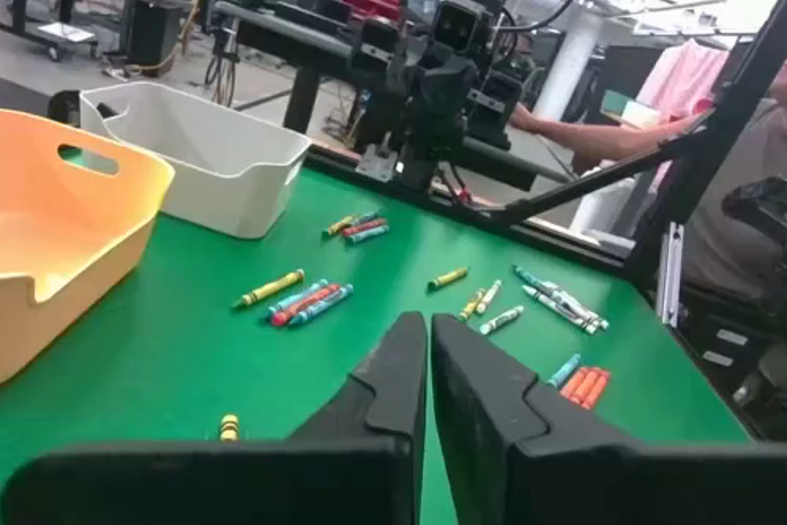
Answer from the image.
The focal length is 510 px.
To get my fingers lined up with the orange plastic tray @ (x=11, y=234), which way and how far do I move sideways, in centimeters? 27.7 left
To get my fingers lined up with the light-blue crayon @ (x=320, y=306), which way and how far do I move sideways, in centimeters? 6.1 left
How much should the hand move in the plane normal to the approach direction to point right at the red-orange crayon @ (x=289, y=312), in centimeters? 8.2 left; 12.4 down
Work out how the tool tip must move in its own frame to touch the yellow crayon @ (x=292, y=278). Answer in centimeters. 8.8 left; 11.8 down; 30.2 forward
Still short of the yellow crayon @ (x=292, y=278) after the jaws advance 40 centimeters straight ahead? no
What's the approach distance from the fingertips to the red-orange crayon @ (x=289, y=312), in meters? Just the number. 0.250
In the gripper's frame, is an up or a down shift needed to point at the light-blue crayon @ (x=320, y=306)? down
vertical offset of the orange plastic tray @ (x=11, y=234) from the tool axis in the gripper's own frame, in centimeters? 6.1 down
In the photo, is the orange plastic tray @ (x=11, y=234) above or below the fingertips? above
